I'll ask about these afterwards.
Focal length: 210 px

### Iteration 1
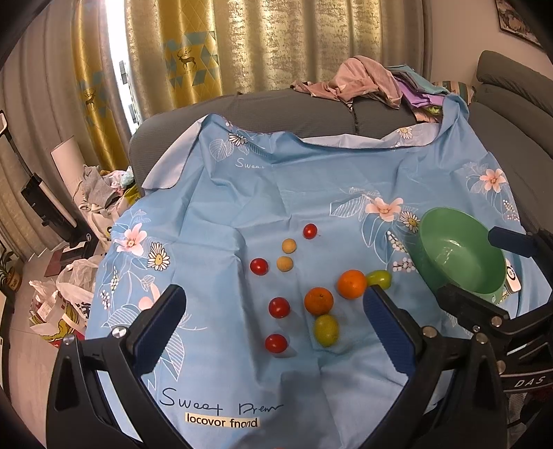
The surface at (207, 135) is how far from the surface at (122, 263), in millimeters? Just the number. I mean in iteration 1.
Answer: 410
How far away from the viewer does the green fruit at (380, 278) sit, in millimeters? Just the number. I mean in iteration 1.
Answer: 292

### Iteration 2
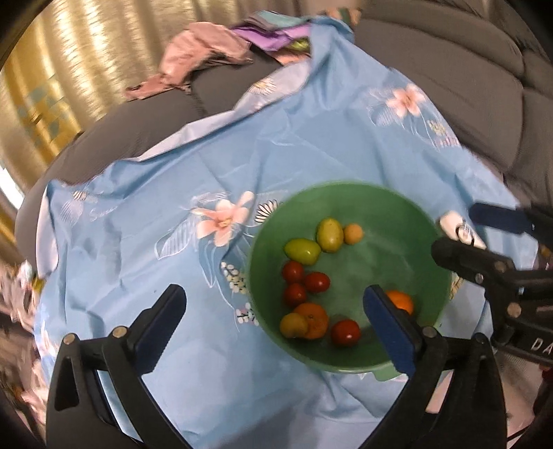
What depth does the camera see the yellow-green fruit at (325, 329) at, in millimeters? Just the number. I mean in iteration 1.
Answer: 250
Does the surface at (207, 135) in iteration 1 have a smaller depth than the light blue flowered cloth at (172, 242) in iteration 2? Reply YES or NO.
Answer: NO
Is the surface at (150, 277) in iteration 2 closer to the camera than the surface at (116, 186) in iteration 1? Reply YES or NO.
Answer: YES
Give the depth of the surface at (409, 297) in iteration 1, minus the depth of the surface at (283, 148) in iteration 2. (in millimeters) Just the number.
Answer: -159
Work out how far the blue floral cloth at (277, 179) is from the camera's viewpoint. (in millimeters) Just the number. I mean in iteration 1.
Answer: 556
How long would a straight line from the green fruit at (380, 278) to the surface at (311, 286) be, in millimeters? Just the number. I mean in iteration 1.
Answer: 111
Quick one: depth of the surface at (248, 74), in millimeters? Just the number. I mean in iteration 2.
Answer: 489
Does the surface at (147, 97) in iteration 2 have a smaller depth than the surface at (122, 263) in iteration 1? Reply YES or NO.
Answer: NO
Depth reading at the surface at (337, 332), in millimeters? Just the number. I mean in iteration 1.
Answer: 250
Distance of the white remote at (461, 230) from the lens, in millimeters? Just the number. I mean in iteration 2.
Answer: 238
